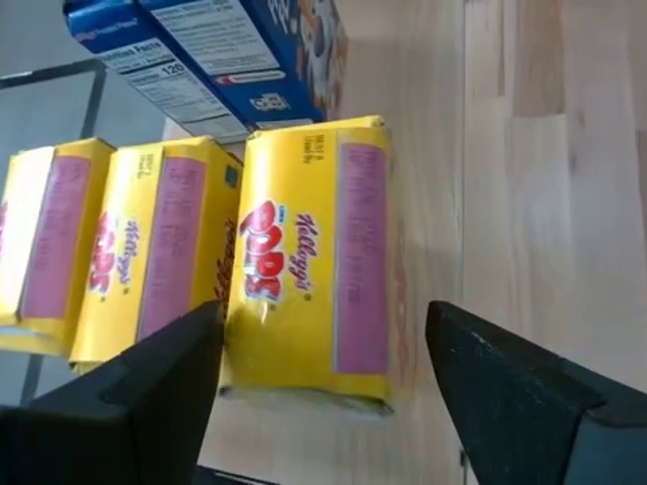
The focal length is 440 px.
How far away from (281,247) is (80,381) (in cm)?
5.2

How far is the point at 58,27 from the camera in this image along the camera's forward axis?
6.730ft

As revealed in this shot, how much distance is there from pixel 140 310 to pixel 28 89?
8.029ft

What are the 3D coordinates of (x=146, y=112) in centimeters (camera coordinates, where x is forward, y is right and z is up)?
(169.2, -70.7, 51.8)

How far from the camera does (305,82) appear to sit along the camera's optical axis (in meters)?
0.205

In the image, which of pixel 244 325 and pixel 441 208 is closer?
pixel 244 325

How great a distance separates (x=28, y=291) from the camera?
4.91 inches

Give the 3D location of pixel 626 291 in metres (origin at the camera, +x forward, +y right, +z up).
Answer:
(0.317, 0.210, -0.034)

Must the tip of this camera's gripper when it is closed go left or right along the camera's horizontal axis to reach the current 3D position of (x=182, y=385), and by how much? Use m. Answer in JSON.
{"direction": "left", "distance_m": 0.027}

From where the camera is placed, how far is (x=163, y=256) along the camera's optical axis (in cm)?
11.5

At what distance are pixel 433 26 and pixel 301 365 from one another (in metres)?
0.227

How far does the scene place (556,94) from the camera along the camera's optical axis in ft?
1.209

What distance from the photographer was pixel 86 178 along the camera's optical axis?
0.139 metres

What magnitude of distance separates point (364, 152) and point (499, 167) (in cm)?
29.5

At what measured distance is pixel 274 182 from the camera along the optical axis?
0.354 ft

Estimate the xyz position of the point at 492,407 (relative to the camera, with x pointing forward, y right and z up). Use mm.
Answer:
(80, 30, -30)

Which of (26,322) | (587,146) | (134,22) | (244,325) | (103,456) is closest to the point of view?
(103,456)

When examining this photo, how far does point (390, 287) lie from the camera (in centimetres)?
10.2

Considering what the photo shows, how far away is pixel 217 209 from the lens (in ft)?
0.410

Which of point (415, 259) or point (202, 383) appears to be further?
point (415, 259)

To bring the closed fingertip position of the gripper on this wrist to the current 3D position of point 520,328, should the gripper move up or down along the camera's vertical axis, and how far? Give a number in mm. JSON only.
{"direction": "down", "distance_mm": 43}

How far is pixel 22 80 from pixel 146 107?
0.879m

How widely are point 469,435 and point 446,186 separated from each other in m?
0.156

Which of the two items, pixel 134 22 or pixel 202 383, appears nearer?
pixel 202 383

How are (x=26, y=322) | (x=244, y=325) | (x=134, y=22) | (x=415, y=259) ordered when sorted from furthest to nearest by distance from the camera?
(x=415, y=259), (x=134, y=22), (x=26, y=322), (x=244, y=325)

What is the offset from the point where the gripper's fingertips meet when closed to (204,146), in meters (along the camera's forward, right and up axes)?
(0.016, -0.037, 0.048)

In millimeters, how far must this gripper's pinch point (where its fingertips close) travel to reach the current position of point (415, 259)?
119
